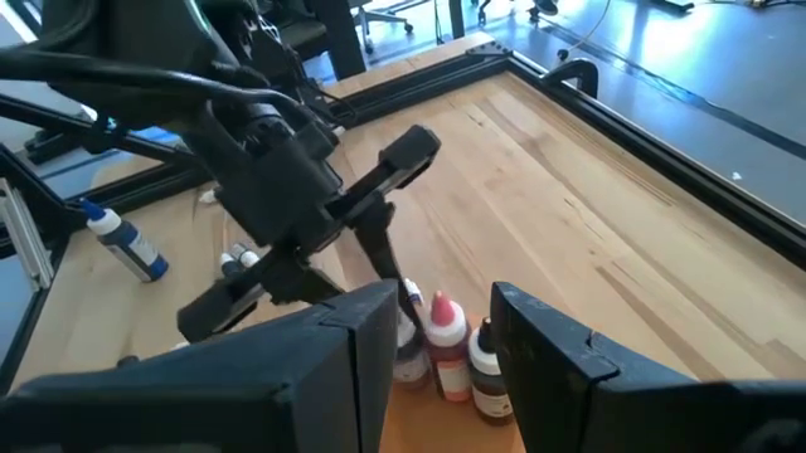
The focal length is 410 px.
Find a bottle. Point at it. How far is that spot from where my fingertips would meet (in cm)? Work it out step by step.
Where the fingertips would meet: pixel (451, 296), depth ≈ 10.9 cm
Bottle: pixel (116, 232), depth ≈ 44.1 cm
Ahead = object depth − fingertip depth = 44.1 − 10.9 = 33.2 cm
Right of the fingertips ≈ -33.2 cm
Down from the fingertips ≈ -1.3 cm
Straight-line distance = √(ahead² + right² + down²) = √(33.2² + (-33.2)² + (-1.3)²) = 47.0 cm
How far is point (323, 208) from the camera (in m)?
0.226
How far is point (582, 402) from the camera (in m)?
0.061
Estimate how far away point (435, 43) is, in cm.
287.7
